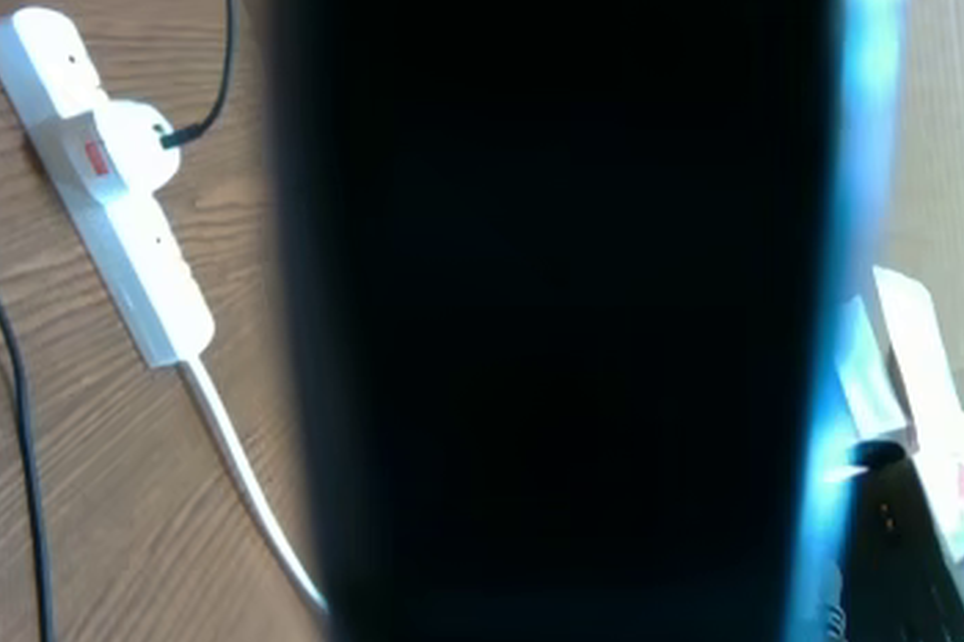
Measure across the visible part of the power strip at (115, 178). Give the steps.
True span ~ 7.0 cm
Opposite edges: (64, 205), (174, 149)
Span in the image = sqrt((174 - 64)**2 + (205 - 149)**2) = 123 px
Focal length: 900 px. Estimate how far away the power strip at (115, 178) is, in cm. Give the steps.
Depth = focal length * true span / span in the image = 900 * 7.0 / 123 = 51.2 cm
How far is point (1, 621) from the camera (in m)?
0.40
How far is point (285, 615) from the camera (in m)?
0.64
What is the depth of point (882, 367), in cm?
96.1
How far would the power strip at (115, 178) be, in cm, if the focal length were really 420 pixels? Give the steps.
Depth = focal length * true span / span in the image = 420 * 7.0 / 123 = 23.9 cm
